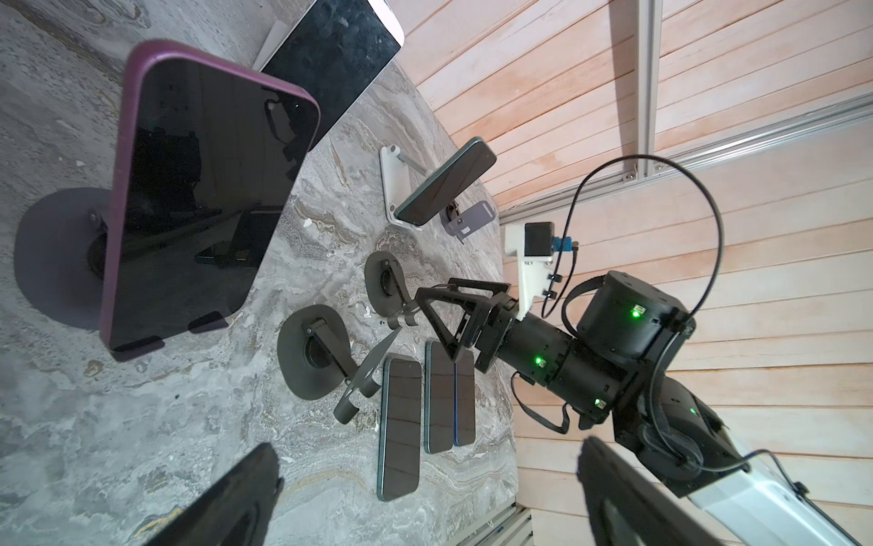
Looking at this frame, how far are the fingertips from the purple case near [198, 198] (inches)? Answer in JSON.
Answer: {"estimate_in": 5.2}
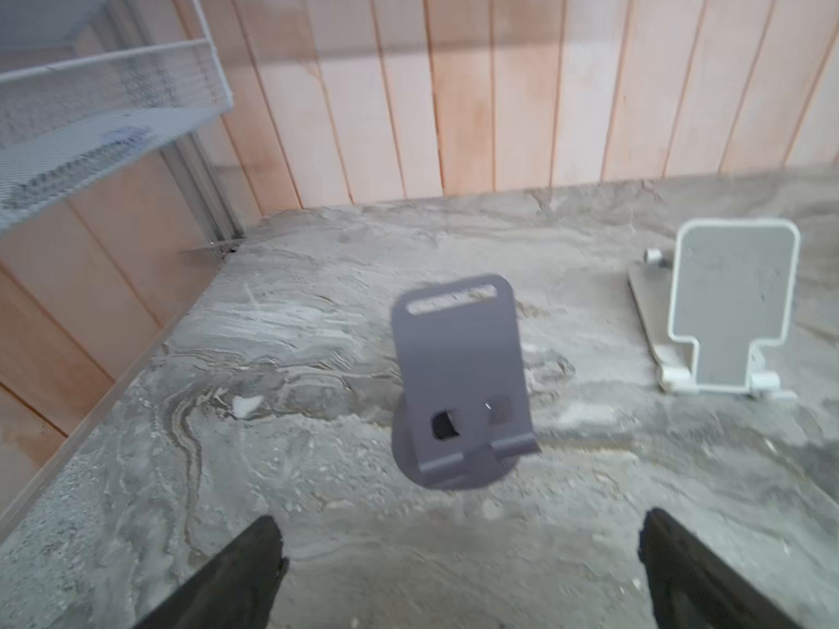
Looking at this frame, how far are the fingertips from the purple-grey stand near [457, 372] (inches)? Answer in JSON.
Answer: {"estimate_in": 3.3}
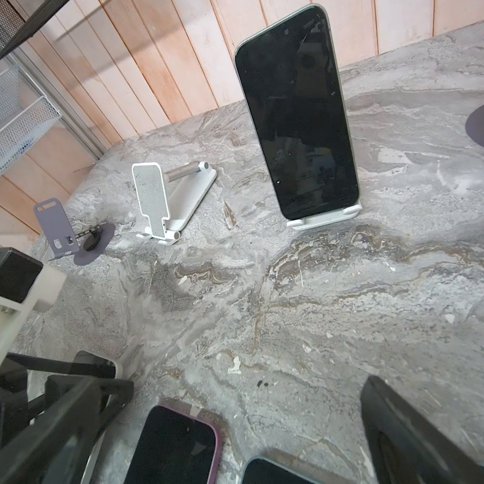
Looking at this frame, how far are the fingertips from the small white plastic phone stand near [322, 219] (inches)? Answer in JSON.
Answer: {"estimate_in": 7.7}
